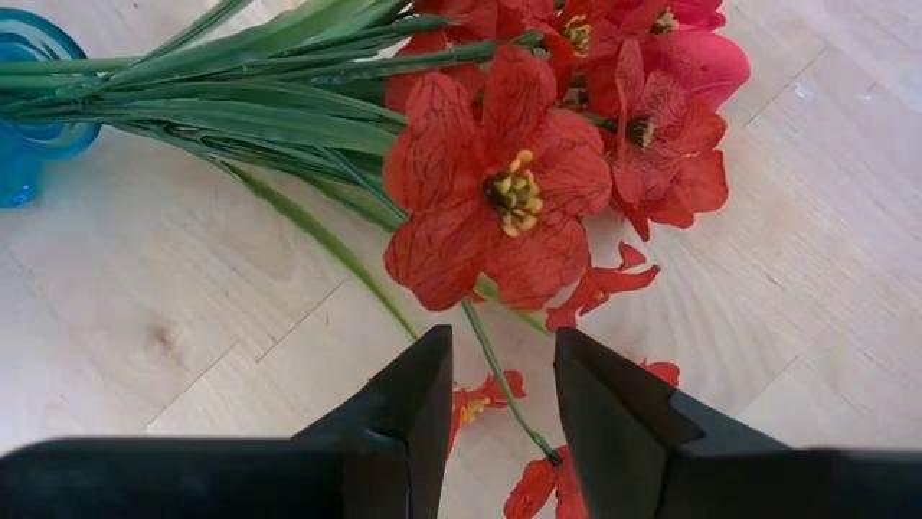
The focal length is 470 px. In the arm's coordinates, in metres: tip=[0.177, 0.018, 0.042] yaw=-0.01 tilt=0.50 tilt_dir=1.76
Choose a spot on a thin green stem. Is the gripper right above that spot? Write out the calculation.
Thin green stem: at (503, 382)
Spot straight below the gripper: (508, 335)
Offset right in the picture ≈ -0.002 m
Offset up in the picture ≈ -0.016 m
Picture right, in the arm's axes = (cos(yaw), sin(yaw)) = (cos(-0.01), sin(-0.01)) = (1.000, -0.010)
Picture up, in the arm's axes = (-sin(yaw), cos(yaw)) = (0.010, 1.000)
Move = offset right · picture right + offset up · picture up = -0.002 · (1.000, -0.010) + (-0.016) · (0.010, 1.000) = (-0.002, -0.016) m
Target = tip + move = (0.177, 0.018) + (-0.002, -0.016) = (0.175, 0.002) m
Distance to move = √((-0.002)² + (-0.016)²) = 0.016 m
Lined up (within 0.02 m)? 0.016 < 0.02, so yes
